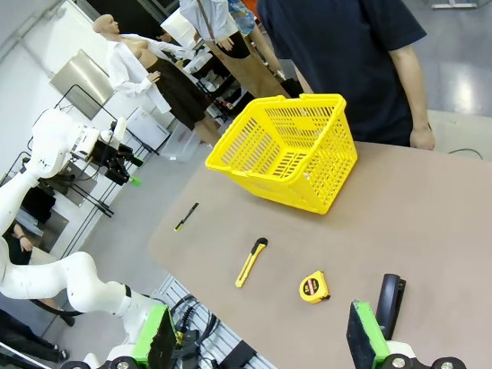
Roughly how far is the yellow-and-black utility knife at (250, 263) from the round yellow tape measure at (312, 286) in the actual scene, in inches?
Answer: 8.5 in
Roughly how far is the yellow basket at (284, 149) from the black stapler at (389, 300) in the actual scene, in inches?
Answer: 24.0 in
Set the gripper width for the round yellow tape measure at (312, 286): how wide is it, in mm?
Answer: 62 mm
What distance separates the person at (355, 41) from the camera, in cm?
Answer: 74.0 cm
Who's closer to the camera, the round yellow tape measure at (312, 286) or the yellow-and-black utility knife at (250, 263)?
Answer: the round yellow tape measure
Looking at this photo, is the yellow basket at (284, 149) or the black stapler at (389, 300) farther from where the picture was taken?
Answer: the yellow basket
